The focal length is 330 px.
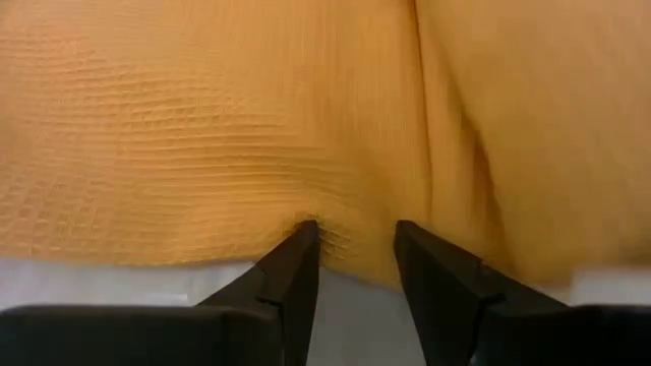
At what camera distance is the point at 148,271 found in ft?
0.365

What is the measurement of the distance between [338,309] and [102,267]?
8.1cm

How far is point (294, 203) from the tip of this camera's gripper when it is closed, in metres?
0.027

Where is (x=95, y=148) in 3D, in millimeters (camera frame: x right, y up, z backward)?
(-86, 14, -120)

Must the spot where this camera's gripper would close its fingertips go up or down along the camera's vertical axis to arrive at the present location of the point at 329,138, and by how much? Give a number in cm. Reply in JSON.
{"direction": "up", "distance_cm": 3.7}

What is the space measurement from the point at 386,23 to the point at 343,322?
0.124 m

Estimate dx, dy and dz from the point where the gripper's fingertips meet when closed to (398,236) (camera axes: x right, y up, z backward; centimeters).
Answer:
(1.2, 0.3, 0.5)

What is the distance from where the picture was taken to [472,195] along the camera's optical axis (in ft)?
0.395

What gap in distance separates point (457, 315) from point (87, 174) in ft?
0.417

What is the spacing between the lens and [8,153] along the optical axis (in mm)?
116

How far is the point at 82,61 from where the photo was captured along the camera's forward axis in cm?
12.7

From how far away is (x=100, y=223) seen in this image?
0.370ft

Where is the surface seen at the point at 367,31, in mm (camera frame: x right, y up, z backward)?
(17, 68, -144)

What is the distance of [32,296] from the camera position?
4.16 inches

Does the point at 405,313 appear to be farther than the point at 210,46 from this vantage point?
No

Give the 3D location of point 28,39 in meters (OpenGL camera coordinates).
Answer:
(-0.116, 0.057, -0.127)

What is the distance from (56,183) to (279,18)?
0.348ft

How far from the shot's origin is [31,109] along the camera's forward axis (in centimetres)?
12.2

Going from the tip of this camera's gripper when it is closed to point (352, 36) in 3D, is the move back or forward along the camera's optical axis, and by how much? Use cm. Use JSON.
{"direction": "forward", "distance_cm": 3.3}

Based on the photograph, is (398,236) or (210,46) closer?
(398,236)

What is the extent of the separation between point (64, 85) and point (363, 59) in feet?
0.388

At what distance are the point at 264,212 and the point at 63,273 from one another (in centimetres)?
7.0

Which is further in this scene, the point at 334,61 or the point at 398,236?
the point at 334,61

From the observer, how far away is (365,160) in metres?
0.124

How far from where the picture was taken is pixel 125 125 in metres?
0.123
